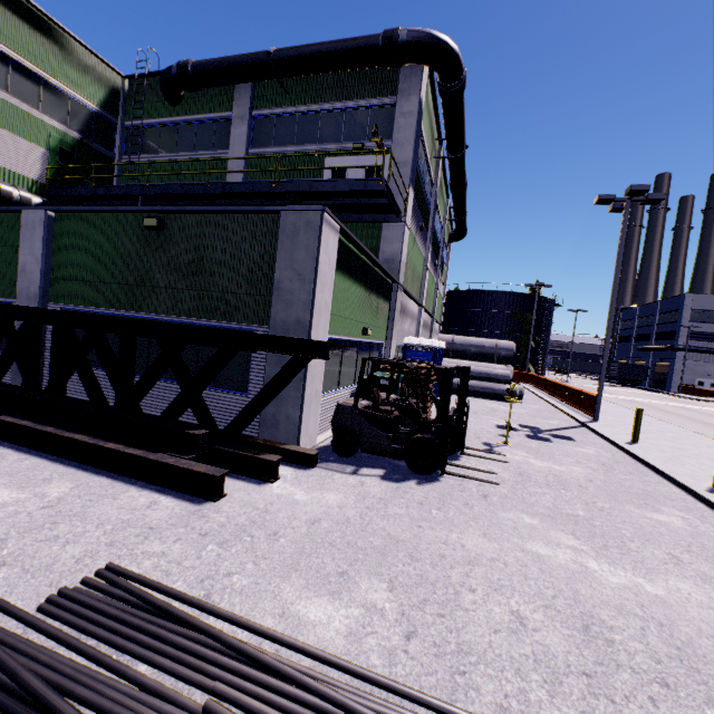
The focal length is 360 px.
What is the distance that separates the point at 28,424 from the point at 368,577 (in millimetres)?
6652

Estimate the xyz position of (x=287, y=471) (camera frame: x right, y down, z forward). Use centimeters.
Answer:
(-130, 213, 664)

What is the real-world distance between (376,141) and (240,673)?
1371 centimetres

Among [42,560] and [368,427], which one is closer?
[42,560]

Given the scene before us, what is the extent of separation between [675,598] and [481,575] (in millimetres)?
2263

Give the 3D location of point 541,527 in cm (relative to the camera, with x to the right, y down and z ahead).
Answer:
(287, 265, 555)

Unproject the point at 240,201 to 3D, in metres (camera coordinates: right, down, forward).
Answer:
(-4.97, -6.64, 15.23)

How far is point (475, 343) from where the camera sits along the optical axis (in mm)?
26578

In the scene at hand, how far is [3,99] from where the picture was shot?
14648 millimetres

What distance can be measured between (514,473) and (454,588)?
476 cm

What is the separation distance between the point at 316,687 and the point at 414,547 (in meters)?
2.39

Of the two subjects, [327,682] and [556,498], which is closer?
[327,682]

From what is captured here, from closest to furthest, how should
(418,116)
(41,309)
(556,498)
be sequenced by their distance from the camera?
1. (556,498)
2. (41,309)
3. (418,116)

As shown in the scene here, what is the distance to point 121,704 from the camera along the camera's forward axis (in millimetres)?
2240

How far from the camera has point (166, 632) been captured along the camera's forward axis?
9.24 feet

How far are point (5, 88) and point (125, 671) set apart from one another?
22.2m

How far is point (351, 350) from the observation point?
11109 millimetres

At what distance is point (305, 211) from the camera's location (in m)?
7.25

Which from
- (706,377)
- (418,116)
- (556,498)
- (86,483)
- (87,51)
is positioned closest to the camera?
(86,483)

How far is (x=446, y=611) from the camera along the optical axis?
11.6 feet

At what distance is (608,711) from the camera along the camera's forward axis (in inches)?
106

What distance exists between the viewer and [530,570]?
4.38 metres

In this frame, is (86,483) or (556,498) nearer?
(86,483)
